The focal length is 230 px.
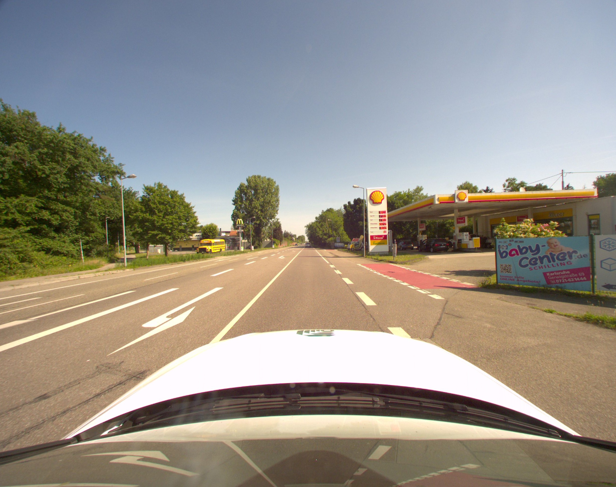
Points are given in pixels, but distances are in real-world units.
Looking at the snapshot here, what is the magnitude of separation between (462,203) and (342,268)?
1672 centimetres

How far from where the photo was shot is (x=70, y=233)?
948 inches

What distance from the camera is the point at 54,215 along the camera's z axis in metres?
22.3

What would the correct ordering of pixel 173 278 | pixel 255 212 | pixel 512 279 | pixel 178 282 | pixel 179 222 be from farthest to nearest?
pixel 255 212, pixel 179 222, pixel 173 278, pixel 178 282, pixel 512 279

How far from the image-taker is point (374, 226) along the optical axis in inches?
948

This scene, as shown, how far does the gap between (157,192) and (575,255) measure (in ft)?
113

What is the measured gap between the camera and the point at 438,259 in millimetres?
18986

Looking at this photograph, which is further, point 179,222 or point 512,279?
point 179,222

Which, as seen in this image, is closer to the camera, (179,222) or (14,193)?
(14,193)

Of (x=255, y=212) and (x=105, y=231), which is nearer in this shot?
(x=105, y=231)

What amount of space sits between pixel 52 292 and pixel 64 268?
12.7 meters

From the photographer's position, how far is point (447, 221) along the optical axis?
149ft

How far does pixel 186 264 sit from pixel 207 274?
456 inches

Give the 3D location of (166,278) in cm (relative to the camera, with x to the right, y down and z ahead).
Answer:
(-716, 174, 1130)

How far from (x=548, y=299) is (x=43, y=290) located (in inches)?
697

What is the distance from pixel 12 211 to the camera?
18096 millimetres

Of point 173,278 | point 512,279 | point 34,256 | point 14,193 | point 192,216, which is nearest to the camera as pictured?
point 512,279

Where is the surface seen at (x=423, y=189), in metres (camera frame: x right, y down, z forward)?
(26.25, -12.25, 54.37)

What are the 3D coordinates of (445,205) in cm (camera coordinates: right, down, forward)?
(1339, -365, 2307)

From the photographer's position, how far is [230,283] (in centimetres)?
870

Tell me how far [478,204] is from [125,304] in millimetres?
28350

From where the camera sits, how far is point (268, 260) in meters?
20.8

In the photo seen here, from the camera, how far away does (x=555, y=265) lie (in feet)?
20.9
